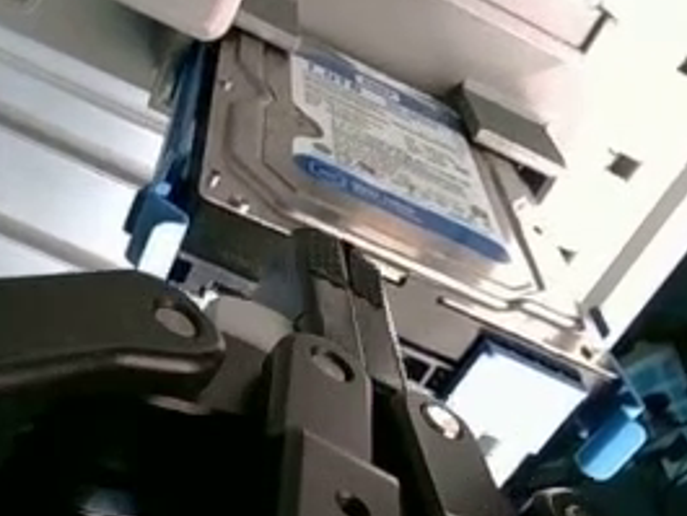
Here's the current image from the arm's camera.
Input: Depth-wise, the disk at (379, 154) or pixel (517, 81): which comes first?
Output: the disk at (379, 154)
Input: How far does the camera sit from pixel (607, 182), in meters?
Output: ~0.379 m
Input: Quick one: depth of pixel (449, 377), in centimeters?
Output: ~22.4 cm
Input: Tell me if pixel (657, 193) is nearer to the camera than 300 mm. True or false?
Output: false
